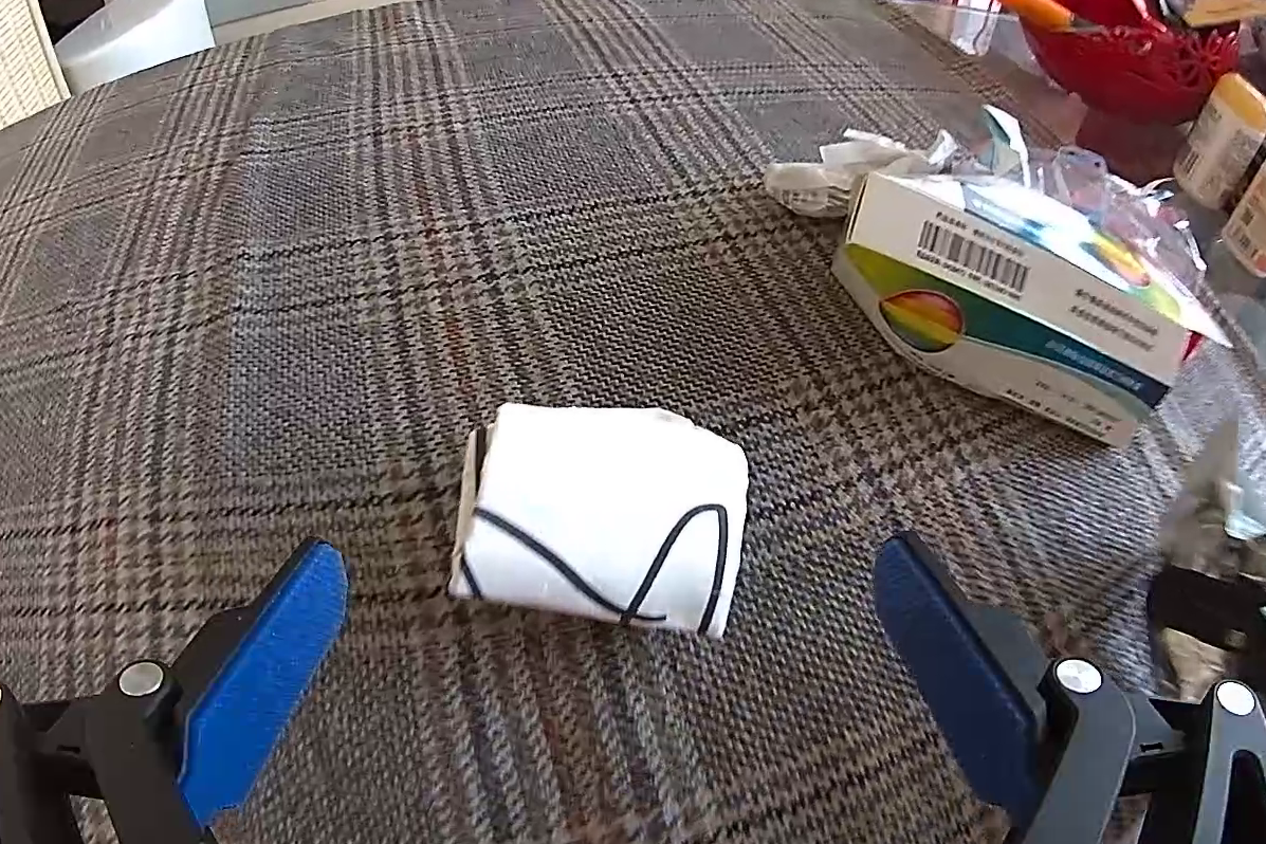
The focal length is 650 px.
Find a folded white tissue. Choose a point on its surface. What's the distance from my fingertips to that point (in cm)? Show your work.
Where the fingertips would meet: at (613, 527), depth ≈ 13.1 cm
Folded white tissue: at (601, 516), depth ≈ 13.0 cm
Ahead = object depth − fingertip depth = 13.0 − 13.1 = -0.1 cm
Right of the fingertips ≈ -0.2 cm
Down from the fingertips ≈ -0.3 cm
Distance = √(ahead² + right² + down²) = √((-0.1)² + (-0.2)² + (-0.3)²) = 0.4 cm
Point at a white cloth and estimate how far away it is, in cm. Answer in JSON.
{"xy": [666, 565], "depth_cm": 13.1}
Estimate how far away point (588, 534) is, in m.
0.13
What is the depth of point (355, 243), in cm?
22.5
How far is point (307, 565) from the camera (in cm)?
9.7
